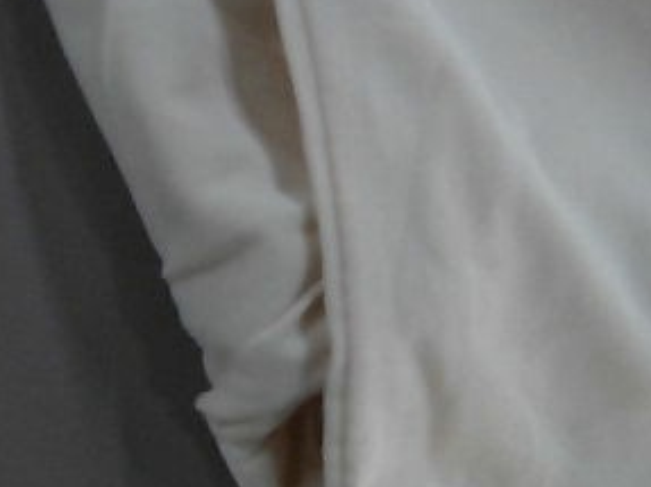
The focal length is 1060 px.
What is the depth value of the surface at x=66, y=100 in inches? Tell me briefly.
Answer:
Approximately 6.9 inches.
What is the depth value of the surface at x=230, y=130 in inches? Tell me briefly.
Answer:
Approximately 6.8 inches.
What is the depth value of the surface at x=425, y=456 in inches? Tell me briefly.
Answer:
Approximately 6.8 inches.
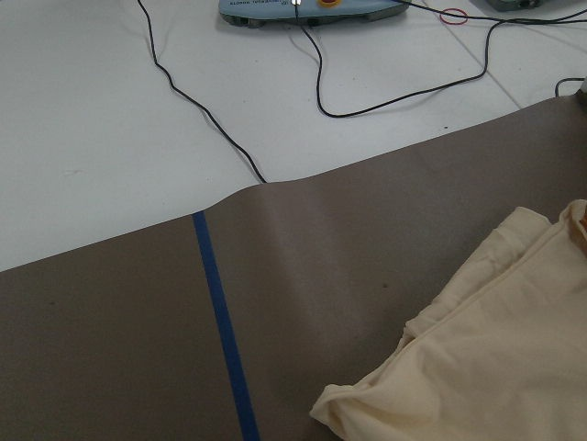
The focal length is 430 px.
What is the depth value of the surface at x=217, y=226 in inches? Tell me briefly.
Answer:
Approximately 13.9 inches.
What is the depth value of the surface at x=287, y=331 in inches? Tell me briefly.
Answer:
Approximately 11.8 inches.
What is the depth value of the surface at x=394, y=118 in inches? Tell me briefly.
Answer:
Approximately 21.5 inches.
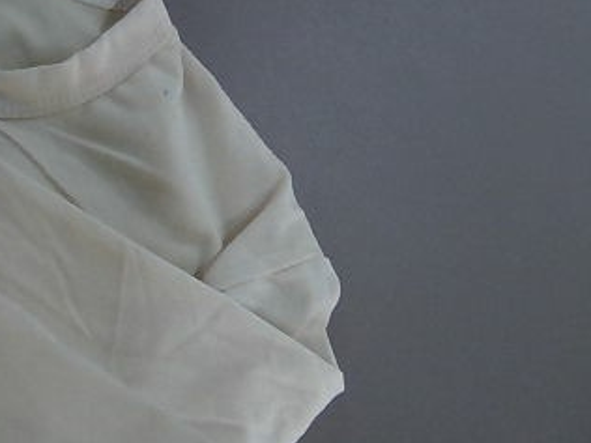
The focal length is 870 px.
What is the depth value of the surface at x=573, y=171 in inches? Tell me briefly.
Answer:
Approximately 16.7 inches.
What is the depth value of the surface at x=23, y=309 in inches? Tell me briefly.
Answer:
Approximately 11.3 inches.
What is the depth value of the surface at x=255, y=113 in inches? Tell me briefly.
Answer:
Approximately 13.7 inches.
